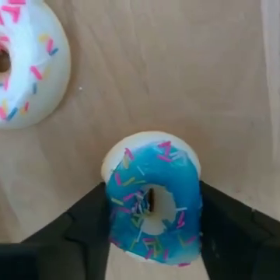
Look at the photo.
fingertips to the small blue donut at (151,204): 1.7 cm
